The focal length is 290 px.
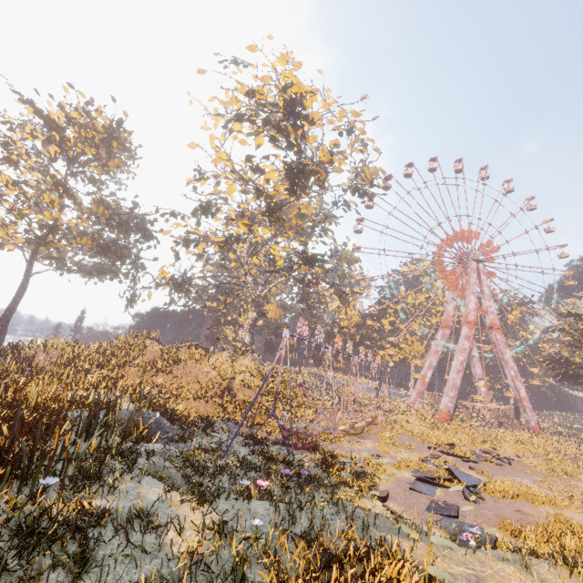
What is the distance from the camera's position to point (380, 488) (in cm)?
1193

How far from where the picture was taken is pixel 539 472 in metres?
20.1

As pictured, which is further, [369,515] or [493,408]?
[493,408]

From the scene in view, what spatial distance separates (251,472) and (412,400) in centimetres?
4474

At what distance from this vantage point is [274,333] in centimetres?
7212

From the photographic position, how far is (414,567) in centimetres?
471

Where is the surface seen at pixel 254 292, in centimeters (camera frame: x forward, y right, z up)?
(3150, -399, -15)

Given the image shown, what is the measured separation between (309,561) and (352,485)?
313 inches

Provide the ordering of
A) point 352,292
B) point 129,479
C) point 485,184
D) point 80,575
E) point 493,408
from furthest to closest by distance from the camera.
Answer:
point 485,184, point 493,408, point 352,292, point 129,479, point 80,575

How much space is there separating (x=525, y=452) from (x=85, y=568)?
112ft

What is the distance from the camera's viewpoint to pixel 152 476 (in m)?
7.23

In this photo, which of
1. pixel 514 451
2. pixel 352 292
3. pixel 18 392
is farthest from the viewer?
pixel 352 292

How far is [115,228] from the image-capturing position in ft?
119

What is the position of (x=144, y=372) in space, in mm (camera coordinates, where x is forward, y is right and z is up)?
(23984, -12105, -6633)

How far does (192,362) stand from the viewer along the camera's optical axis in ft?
88.3

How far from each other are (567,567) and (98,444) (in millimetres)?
11928

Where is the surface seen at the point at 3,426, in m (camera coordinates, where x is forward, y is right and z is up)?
(6.60, -6.53, -3.06)

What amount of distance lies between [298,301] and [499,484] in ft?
113

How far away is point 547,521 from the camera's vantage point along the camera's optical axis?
10695mm

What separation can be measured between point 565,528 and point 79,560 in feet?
46.8

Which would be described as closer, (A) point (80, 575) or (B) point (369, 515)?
(A) point (80, 575)

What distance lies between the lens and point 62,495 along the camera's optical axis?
5.64 meters

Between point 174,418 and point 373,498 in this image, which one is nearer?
point 373,498
